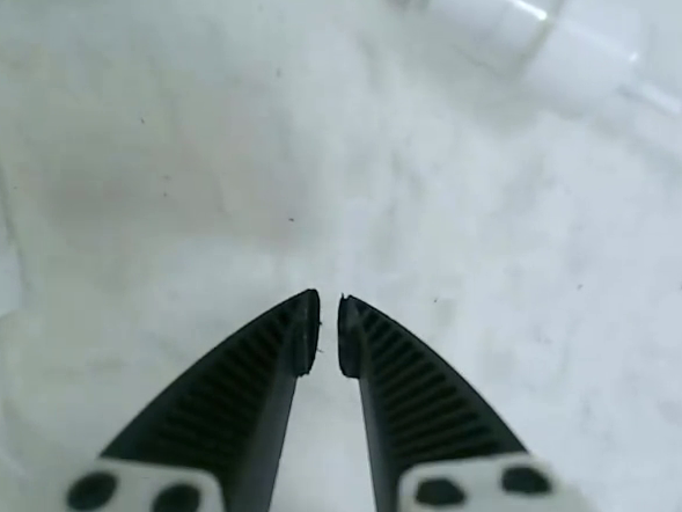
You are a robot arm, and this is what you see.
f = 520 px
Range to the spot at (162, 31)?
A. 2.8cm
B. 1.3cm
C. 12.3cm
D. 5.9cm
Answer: C. 12.3cm
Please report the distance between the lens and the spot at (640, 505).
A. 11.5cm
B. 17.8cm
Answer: B. 17.8cm
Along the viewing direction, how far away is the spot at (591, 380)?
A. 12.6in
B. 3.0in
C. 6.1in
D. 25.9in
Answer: C. 6.1in
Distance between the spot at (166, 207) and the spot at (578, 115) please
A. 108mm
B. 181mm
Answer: A. 108mm
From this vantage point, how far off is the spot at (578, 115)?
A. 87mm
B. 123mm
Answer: B. 123mm
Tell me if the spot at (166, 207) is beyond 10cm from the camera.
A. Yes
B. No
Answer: A. Yes
